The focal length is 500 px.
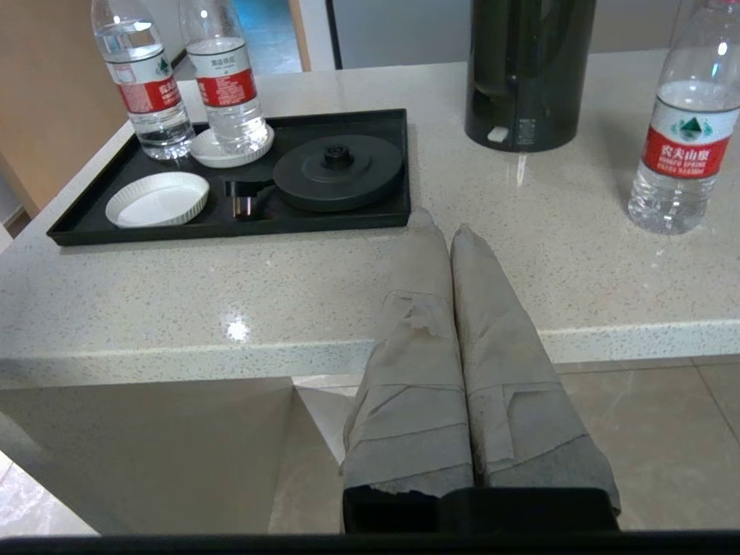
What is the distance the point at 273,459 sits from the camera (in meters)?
1.119

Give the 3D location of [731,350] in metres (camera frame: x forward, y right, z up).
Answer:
(0.340, 0.263, -0.053)

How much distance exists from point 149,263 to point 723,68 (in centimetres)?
46.4

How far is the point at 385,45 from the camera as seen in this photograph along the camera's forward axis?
1.757m

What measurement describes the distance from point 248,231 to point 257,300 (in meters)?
0.095

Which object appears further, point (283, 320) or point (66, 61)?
point (66, 61)

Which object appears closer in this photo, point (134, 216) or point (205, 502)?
point (134, 216)

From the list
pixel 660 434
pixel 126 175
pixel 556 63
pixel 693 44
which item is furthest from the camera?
pixel 660 434

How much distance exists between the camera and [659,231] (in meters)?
0.403

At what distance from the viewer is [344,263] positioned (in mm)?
416

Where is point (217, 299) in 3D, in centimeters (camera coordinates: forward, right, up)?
(39.8, -11.8, -1.7)

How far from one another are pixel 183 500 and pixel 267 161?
1.649ft

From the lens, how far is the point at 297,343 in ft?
1.178

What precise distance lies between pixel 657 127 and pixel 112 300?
1.463 feet

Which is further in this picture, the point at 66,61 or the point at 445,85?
the point at 66,61

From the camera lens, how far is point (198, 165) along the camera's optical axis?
0.590 metres

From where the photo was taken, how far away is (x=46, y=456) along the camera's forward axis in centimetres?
49.7

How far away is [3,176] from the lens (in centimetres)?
189.7

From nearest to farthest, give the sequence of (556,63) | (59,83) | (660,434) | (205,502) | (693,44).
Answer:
(693,44)
(556,63)
(205,502)
(660,434)
(59,83)

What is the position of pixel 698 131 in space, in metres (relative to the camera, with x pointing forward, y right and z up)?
(0.335, 0.233, 0.104)

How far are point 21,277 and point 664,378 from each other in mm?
1355

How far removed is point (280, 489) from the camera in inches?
44.61

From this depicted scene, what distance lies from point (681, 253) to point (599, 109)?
0.287 meters
